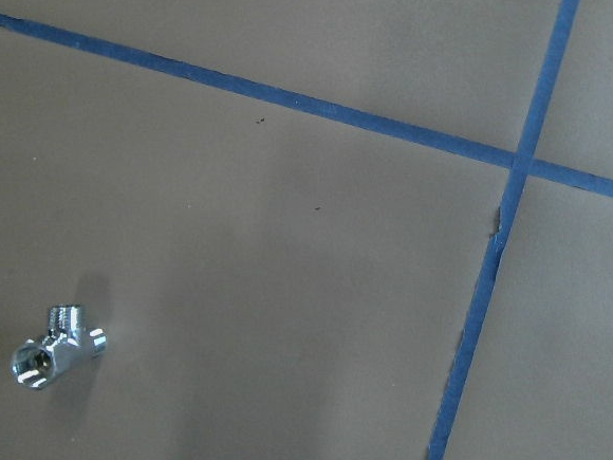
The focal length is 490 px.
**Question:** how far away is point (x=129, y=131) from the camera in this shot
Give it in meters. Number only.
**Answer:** 0.312

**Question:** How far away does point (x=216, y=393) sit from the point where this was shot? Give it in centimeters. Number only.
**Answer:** 30.5

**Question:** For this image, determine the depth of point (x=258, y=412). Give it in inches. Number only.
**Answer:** 11.9

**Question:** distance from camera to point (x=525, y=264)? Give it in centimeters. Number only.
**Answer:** 28.8

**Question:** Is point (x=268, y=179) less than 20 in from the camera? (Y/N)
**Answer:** Y.

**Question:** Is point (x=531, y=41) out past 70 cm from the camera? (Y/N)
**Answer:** N.

